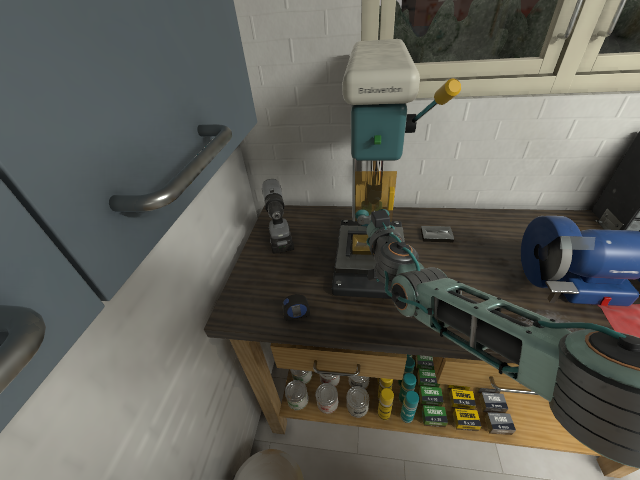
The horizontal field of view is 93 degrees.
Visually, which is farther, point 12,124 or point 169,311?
point 169,311

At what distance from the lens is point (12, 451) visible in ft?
1.409

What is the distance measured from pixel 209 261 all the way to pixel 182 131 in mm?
742

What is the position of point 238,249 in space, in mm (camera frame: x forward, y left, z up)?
(1176, 315, -37)

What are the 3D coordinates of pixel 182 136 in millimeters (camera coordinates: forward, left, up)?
(271, 122, 92)

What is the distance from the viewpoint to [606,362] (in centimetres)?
26.6

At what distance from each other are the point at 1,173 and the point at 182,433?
93.2cm

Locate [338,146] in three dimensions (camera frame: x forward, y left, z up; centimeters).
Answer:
(110.8, -6.7, 34.0)

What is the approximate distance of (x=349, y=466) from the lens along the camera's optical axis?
4.320ft

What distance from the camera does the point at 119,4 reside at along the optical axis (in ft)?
0.653

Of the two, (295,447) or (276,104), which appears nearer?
(276,104)

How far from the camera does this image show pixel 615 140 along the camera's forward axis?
38.29 inches

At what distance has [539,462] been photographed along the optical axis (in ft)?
4.207

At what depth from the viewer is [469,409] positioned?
4.148ft

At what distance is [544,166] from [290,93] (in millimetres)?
907

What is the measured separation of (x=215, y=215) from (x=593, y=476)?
179.9 cm

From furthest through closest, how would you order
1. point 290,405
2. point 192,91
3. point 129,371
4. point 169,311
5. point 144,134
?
1. point 290,405
2. point 169,311
3. point 129,371
4. point 192,91
5. point 144,134

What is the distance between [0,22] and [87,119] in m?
0.051

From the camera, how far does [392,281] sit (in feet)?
1.720

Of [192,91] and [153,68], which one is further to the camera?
[192,91]

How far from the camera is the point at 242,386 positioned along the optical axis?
1.261 m

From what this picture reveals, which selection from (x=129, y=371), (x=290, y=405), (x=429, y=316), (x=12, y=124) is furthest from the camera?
(x=290, y=405)

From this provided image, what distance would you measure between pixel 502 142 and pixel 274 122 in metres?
0.782
